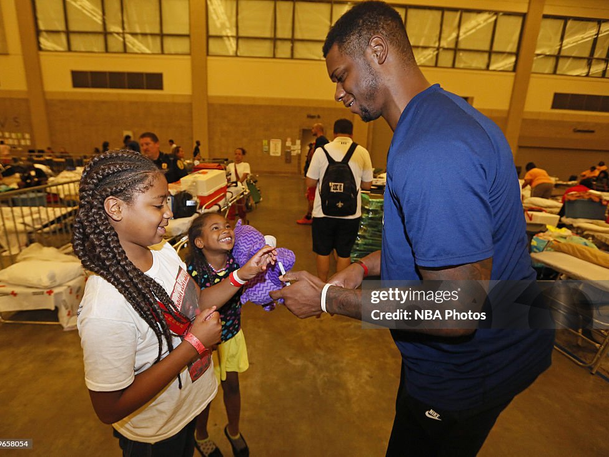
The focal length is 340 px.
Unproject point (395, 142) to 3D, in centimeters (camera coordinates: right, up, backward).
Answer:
(32, 30, -119)

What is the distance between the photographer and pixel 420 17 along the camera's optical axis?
54.2 feet

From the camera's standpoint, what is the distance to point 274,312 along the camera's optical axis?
4.15 meters

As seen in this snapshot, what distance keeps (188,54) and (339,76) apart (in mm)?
18157

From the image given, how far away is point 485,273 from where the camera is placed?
101 centimetres

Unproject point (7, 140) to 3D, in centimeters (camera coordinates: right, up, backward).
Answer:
(-1554, 461, -1741)

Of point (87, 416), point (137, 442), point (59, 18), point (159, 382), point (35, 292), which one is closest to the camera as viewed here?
point (159, 382)

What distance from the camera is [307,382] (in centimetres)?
304

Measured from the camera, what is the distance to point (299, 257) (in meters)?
6.00

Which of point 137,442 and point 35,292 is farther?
point 35,292

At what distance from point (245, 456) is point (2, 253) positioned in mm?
5327

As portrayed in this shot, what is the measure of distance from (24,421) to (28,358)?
93 cm

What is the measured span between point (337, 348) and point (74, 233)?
9.49ft

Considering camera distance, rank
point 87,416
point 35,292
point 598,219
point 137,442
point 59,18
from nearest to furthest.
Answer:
point 137,442, point 87,416, point 35,292, point 598,219, point 59,18

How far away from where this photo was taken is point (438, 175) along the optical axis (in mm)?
949

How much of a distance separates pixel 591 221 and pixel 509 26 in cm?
1556

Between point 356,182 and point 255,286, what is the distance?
2560mm

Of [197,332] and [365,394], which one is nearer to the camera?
[197,332]

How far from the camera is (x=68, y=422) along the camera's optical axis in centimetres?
248

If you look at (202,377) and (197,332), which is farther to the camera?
(202,377)

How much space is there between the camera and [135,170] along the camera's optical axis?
1253 millimetres

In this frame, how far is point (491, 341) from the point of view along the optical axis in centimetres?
124

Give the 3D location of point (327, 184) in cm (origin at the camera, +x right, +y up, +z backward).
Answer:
(27, 53, -405)
